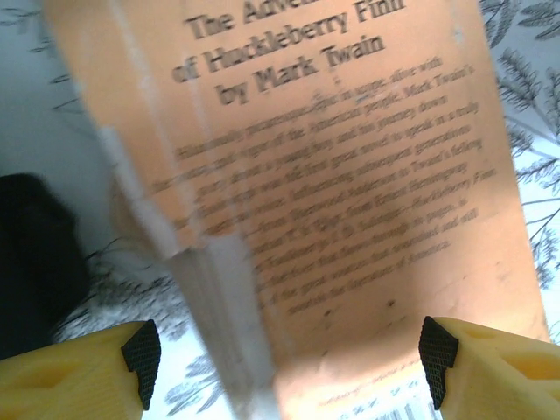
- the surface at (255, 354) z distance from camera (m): 0.09
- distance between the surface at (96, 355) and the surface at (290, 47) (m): 0.08
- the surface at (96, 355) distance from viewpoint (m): 0.07
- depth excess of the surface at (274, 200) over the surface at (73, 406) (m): 0.03
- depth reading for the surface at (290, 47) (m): 0.08
